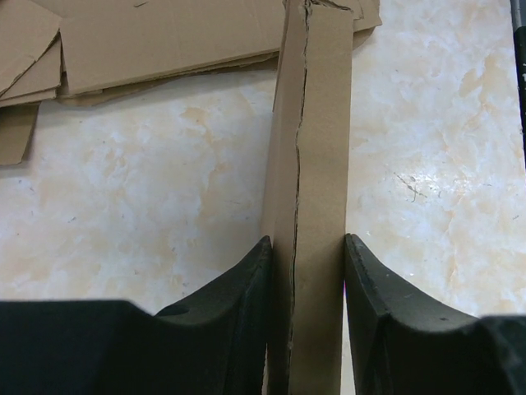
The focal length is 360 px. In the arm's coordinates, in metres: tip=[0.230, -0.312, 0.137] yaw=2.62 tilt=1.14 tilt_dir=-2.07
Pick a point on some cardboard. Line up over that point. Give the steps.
Cardboard: at (303, 220)
Going straight down, the gripper lands at: (310, 243)
Error right in the picture ~ -0.002 m
Error up in the picture ~ 0.005 m
Picture right, in the arm's axes = (cos(yaw), sin(yaw)) = (cos(2.62), sin(2.62)) = (-0.867, 0.498)
Picture up, in the arm's axes = (-sin(yaw), cos(yaw)) = (-0.498, -0.867)
Move = error right * picture right + error up * picture up = -0.002 * (-0.867, 0.498) + 0.005 * (-0.498, -0.867) = (-0.001, -0.005) m
Goal = tip + move = (0.230, -0.312) + (-0.001, -0.005) = (0.229, -0.317) m
Distance to move = sqrt((-0.001)**2 + (-0.005)**2) = 0.005 m
Lined up to begin with (within 0.02 m)? 0.005 < 0.02, so yes
